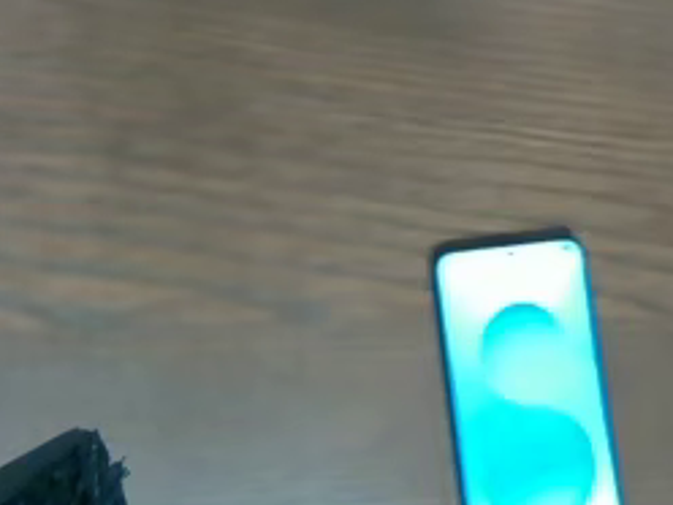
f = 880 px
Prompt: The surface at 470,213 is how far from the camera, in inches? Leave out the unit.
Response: 16.2

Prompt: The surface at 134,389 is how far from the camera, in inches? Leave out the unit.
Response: 14.8

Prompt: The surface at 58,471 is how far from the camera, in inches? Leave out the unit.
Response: 3.7

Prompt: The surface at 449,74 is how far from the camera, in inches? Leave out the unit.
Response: 16.4

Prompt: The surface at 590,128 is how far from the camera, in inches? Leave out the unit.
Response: 16.9

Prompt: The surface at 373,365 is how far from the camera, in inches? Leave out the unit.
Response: 15.5

